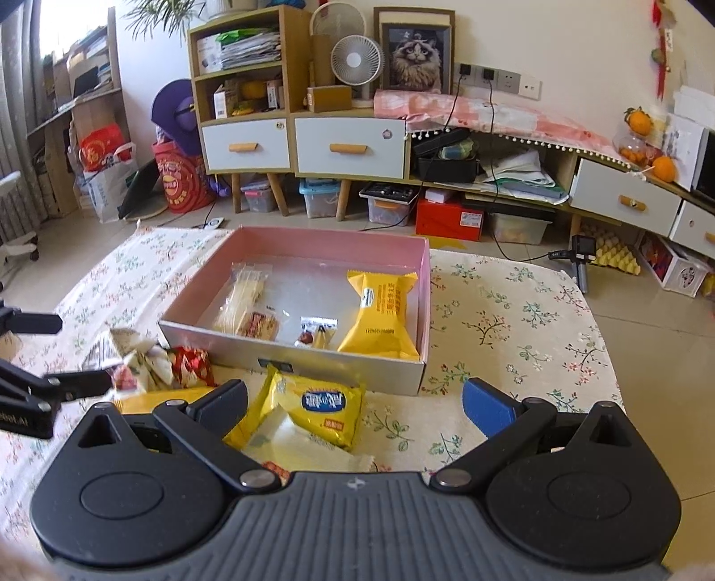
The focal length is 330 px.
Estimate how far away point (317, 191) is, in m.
1.17
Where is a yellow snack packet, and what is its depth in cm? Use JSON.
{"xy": [326, 408], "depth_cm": 24.4}
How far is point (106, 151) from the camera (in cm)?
116.8
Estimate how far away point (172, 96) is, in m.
1.00
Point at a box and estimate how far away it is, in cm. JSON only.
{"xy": [338, 250], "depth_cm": 42.5}
